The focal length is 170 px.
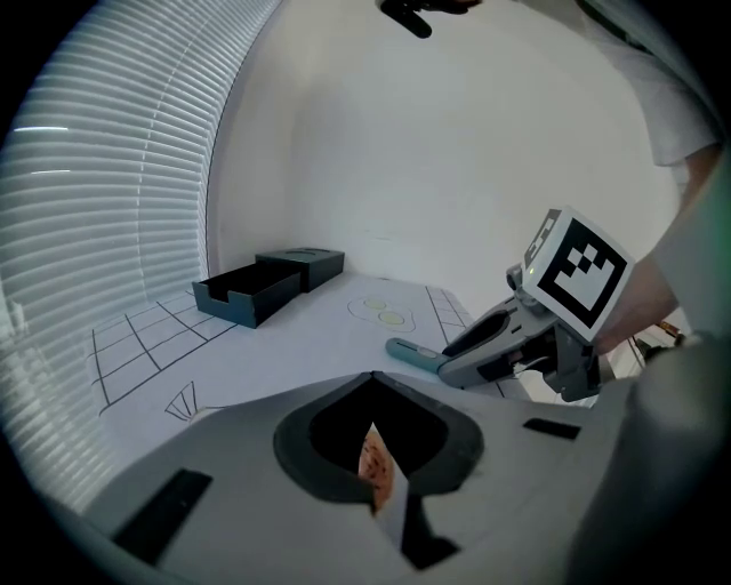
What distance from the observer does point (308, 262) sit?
13.37 inches

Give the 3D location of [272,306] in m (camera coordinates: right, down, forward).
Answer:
(-0.143, 0.023, 0.243)

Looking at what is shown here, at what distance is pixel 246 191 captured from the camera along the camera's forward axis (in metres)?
0.382

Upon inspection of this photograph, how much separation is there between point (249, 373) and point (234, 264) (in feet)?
1.260

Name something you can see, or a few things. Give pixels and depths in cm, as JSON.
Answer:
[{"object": "knife", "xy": [412, 351], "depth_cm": 19.1}]

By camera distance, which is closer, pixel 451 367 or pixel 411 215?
pixel 451 367

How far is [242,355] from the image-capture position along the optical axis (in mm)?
156

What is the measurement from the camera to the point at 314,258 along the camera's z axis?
1.247 feet

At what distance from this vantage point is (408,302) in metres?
0.383

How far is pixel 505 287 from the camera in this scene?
0.486 meters

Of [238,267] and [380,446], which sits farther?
[238,267]

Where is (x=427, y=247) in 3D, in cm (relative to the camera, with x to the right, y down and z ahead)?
(18.9, -13.8, 50.7)

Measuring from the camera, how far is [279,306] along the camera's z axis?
0.263 metres

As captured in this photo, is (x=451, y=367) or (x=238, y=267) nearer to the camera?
(x=451, y=367)

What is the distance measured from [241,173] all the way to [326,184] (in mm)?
261

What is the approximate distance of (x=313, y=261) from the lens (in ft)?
1.167

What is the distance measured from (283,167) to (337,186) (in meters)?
0.218

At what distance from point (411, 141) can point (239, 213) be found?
55.0 cm
